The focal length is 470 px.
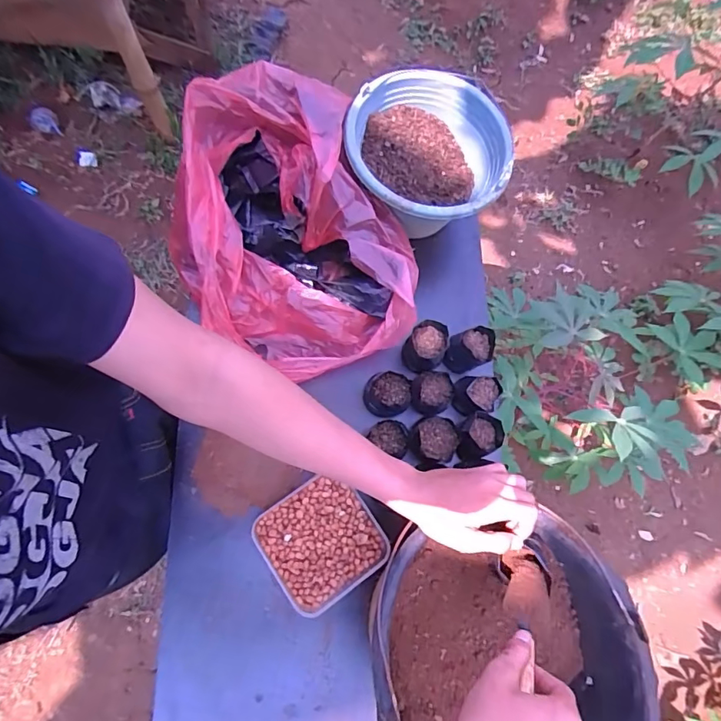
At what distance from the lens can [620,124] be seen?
1880 millimetres

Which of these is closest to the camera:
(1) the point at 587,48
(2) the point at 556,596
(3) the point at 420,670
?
(3) the point at 420,670

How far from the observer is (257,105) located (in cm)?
65.6

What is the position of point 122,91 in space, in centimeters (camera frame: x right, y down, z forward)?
(-80.3, -91.0, 159.5)

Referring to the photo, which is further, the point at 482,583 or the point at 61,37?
the point at 61,37

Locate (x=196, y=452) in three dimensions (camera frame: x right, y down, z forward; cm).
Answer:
(-23.7, 13.3, 68.3)

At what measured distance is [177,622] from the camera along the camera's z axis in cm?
64.4

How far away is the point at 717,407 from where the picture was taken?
169.1cm

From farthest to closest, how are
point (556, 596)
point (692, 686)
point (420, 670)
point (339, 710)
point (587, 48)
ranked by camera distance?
point (587, 48)
point (692, 686)
point (339, 710)
point (556, 596)
point (420, 670)

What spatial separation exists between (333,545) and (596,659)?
341mm

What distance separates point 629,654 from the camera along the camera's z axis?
495 millimetres

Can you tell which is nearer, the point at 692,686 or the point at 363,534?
the point at 363,534

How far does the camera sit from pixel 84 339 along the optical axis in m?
0.295

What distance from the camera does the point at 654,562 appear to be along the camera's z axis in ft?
4.941

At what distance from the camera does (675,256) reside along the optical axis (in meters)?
1.889

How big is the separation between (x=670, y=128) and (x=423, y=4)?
43.50 inches

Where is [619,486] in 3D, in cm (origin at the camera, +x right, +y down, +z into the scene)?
(85.2, 41.6, 155.5)

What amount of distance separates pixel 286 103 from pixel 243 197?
0.163 metres

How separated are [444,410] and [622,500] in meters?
1.141

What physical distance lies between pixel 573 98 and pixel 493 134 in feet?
5.331

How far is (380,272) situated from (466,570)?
1.309ft

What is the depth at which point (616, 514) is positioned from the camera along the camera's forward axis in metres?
1.545

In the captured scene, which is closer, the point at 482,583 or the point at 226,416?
the point at 226,416
